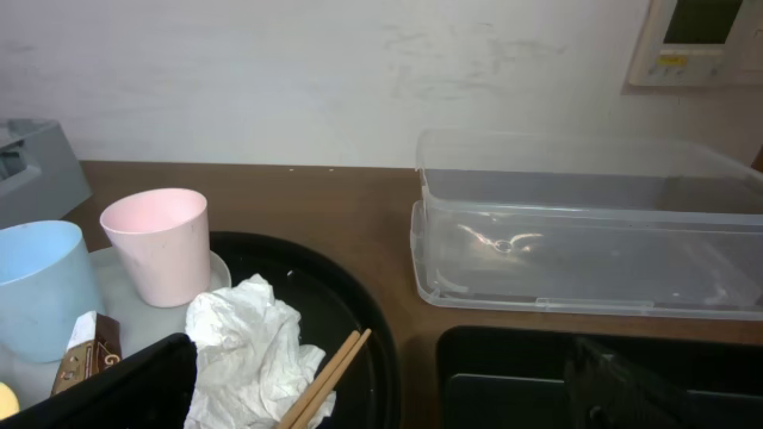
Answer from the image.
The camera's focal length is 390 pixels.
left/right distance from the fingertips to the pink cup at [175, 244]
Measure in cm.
Left 15.7 cm.
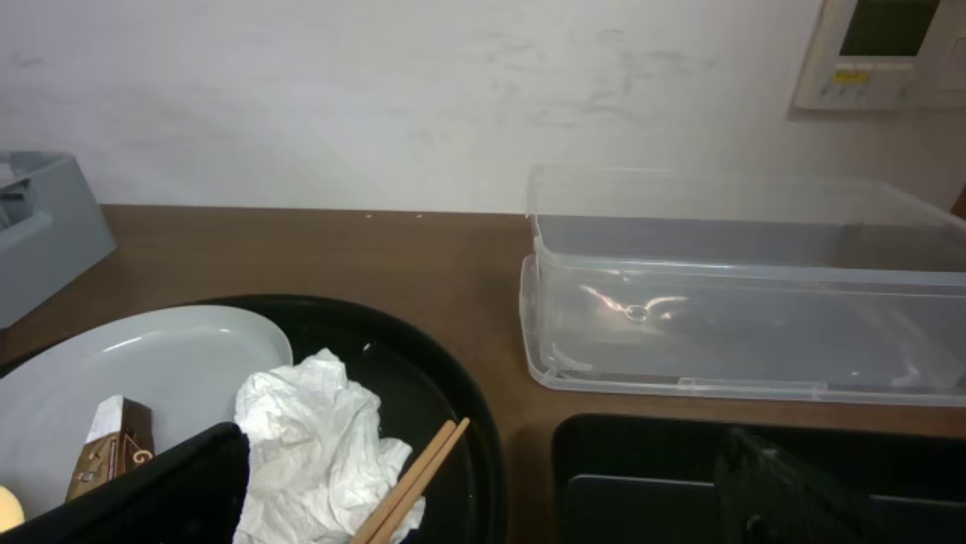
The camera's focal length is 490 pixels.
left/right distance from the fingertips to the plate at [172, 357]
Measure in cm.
Left 22.9 cm.
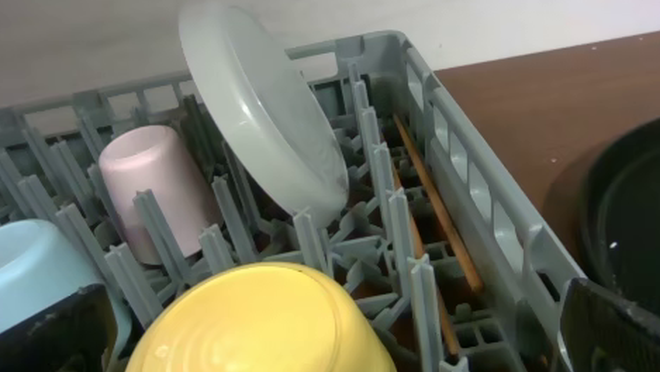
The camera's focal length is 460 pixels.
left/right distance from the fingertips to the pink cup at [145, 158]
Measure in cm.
Left 12.9 cm.
